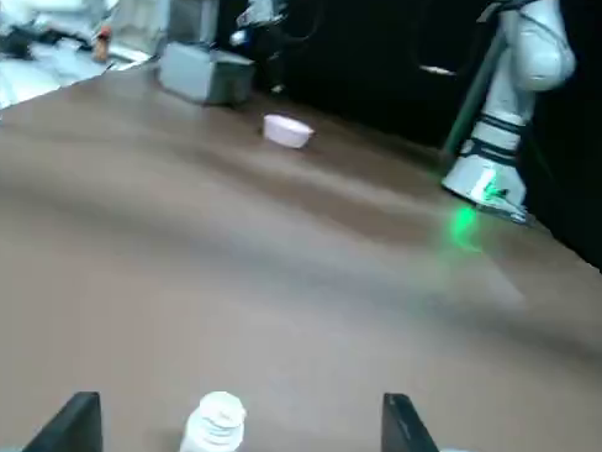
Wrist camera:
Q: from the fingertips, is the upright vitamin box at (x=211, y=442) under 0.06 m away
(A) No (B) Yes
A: A
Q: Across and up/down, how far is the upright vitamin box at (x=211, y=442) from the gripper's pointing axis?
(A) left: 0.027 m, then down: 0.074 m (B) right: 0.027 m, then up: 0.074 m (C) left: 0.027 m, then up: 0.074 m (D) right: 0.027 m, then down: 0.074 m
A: A
